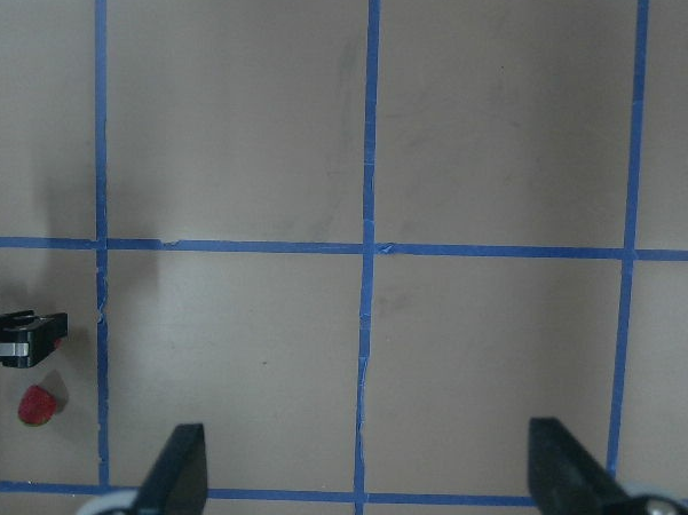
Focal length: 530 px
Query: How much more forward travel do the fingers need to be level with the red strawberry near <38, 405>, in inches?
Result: Around 11.7 in to go.
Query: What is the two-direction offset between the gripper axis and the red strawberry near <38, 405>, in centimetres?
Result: It's 26.9 cm to the left and 12.0 cm down in the gripper's frame.
